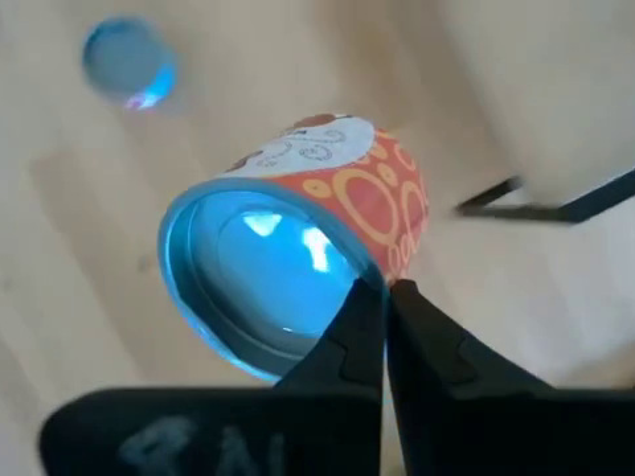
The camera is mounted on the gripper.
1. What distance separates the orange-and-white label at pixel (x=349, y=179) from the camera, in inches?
4.3 in
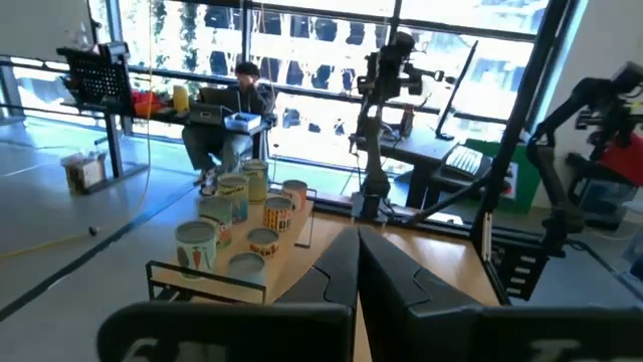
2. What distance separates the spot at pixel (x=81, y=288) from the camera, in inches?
67.6 in
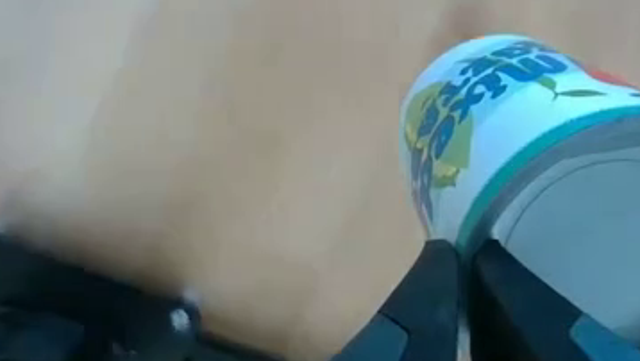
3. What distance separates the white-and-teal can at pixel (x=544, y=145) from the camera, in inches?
3.8 in
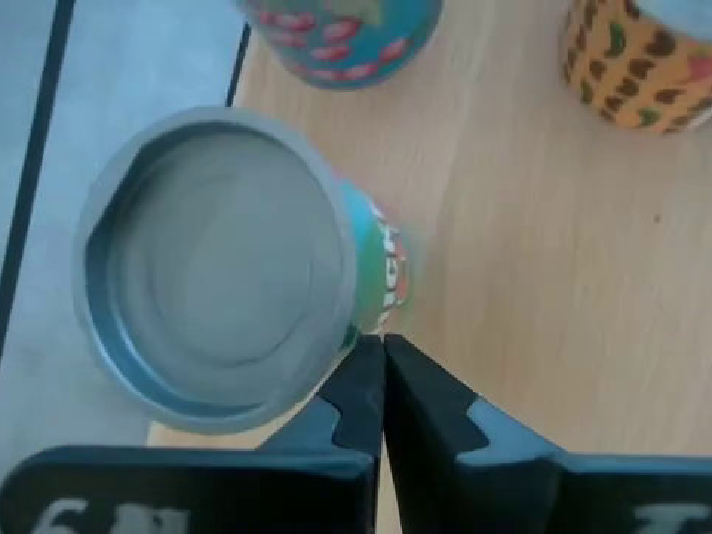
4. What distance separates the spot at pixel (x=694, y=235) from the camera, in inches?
5.8 in
